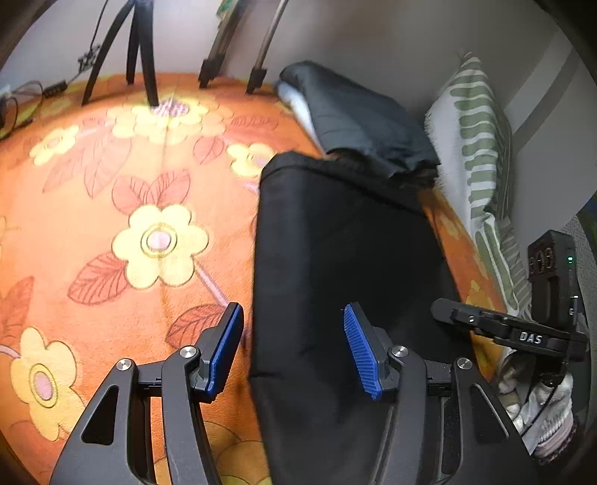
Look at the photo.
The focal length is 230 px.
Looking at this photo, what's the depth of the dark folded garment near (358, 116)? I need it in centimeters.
27.8 cm.
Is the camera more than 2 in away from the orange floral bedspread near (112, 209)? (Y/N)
Y
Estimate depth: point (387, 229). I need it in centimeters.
Estimated at 17.7 cm.
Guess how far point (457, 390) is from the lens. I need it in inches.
Around 1.9 in.
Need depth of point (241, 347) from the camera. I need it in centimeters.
It's roughly 12.2 cm from the lens.
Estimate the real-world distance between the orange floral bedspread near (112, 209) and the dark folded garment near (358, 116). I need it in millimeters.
Looks like 314 mm.
